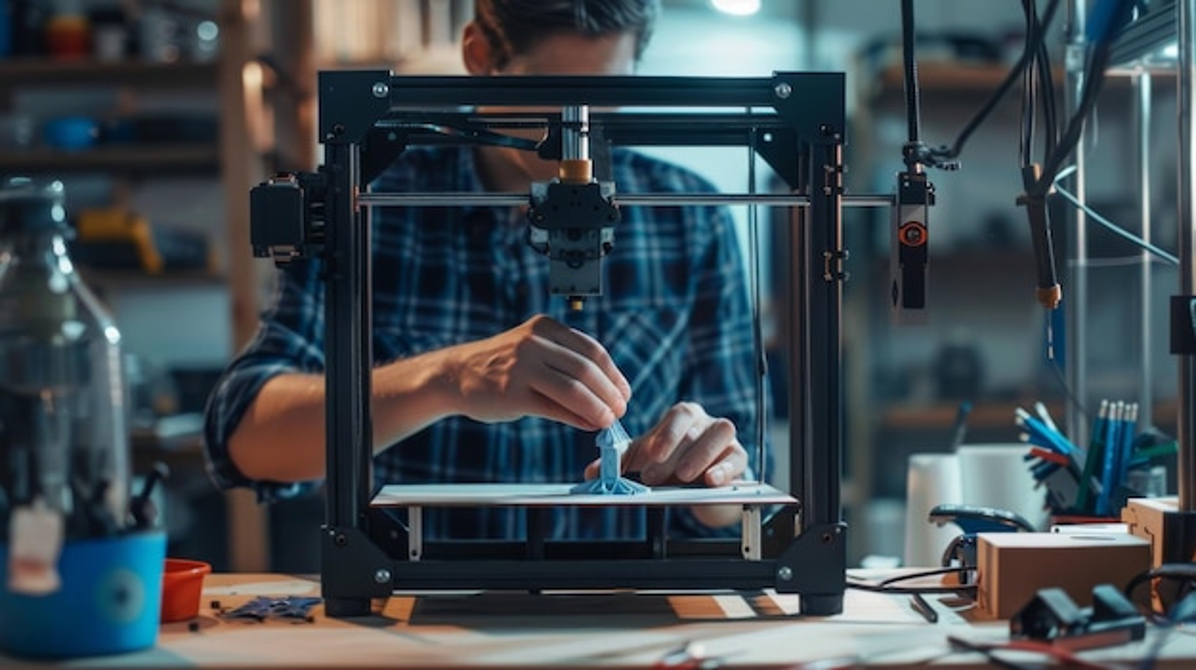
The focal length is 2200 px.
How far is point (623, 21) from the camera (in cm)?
212.7
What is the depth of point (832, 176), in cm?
162.3
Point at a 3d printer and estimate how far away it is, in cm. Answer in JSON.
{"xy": [572, 249], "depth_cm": 159.4}
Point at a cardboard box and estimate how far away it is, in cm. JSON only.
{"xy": [1051, 565], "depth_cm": 160.8}
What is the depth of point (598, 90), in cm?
162.5
